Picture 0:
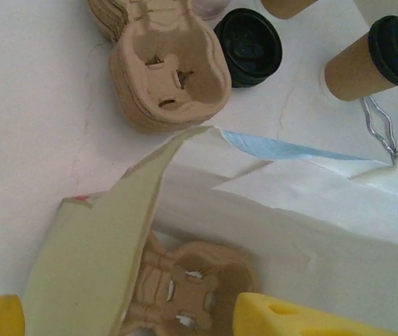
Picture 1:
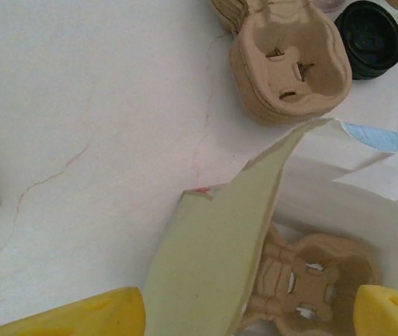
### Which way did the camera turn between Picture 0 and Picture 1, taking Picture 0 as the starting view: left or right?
left

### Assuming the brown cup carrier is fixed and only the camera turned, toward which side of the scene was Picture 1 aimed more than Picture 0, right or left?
left

